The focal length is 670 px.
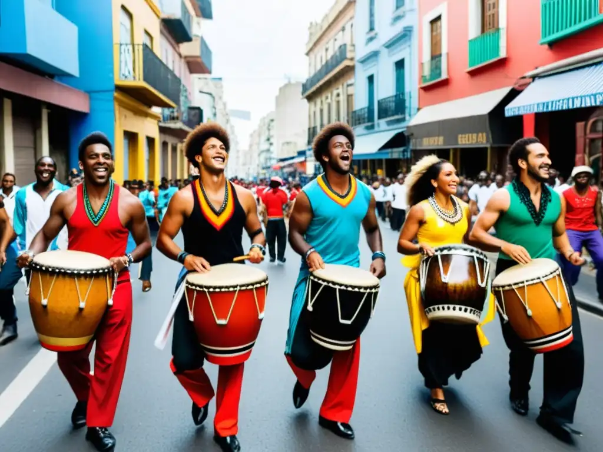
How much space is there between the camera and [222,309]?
3789mm

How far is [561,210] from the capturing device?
4609mm

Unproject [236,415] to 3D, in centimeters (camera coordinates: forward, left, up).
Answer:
(407, 39, -115)

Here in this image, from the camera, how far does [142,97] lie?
71.5 ft

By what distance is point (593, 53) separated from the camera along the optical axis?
12406mm

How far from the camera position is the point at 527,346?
13.9 feet

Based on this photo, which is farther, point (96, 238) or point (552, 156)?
point (552, 156)

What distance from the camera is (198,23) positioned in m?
42.0

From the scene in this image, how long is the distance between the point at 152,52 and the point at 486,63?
1016 cm

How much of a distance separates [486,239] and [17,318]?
490 centimetres

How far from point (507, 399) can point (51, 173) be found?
15.7 feet

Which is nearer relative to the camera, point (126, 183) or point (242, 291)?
point (242, 291)

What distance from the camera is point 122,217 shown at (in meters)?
4.22

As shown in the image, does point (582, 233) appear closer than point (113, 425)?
No

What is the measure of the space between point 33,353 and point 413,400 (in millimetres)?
3481

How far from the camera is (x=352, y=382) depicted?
4312 mm

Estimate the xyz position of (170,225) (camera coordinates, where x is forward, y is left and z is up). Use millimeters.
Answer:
(4172, 812, 2)

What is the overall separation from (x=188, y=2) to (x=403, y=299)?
29.1 meters

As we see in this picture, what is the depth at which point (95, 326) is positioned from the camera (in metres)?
3.97

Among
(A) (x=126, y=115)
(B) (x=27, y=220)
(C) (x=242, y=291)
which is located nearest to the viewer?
(C) (x=242, y=291)

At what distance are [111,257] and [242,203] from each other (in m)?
0.88

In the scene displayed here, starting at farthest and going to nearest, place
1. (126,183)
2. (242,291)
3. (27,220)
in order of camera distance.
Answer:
(126,183) → (27,220) → (242,291)

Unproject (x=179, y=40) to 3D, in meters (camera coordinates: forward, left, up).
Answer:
(30.98, 5.60, 8.52)
